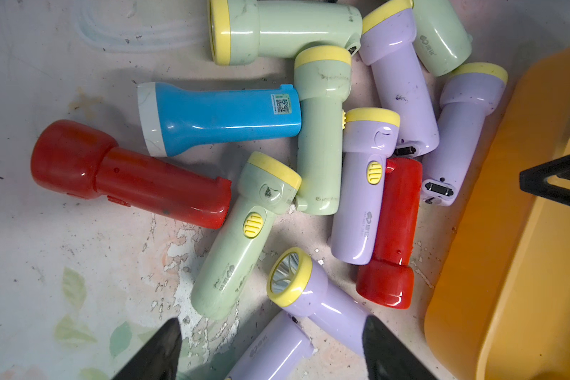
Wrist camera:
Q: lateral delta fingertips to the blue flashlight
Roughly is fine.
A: 38 mm to the left
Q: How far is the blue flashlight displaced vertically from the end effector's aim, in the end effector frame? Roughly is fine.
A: 50 mm up
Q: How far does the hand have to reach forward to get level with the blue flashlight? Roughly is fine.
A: Around 110 mm
